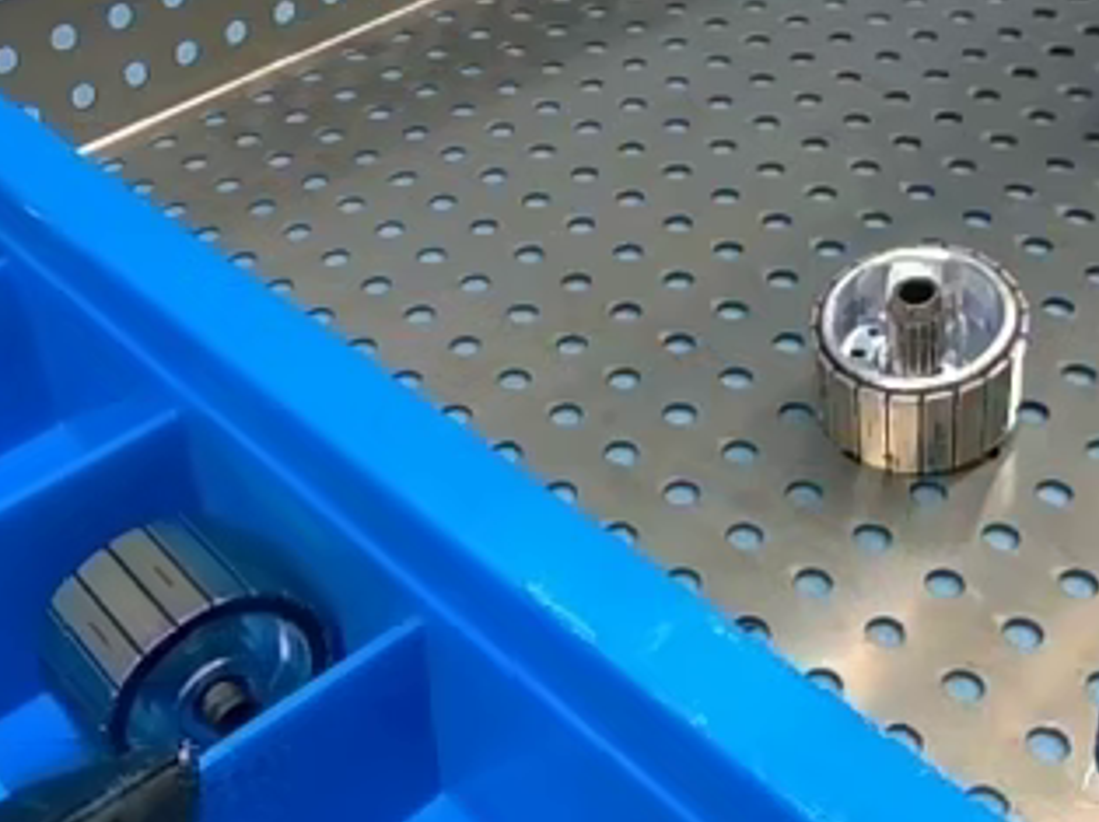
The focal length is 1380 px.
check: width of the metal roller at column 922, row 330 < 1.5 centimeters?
no
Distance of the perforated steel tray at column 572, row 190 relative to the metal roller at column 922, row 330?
Straight line: 10.9 centimeters.
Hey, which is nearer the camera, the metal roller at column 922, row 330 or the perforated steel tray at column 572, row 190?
Going with the metal roller.
